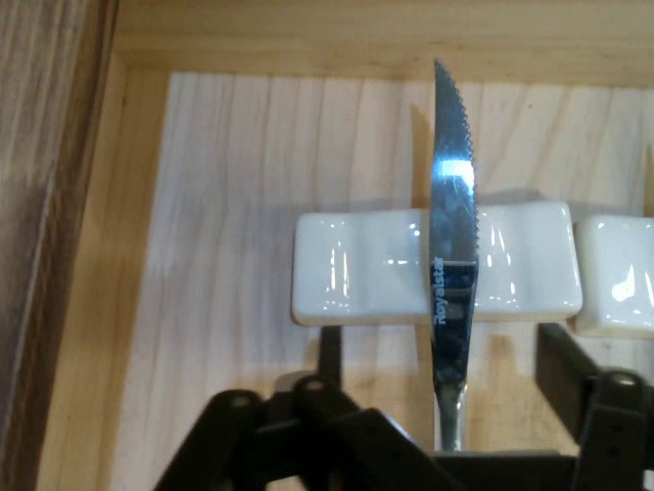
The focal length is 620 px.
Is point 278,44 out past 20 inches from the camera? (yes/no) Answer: no
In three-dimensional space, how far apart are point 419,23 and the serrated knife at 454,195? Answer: 2.6 inches
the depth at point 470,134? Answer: 10.4 inches
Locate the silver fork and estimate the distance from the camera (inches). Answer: no silver fork in view
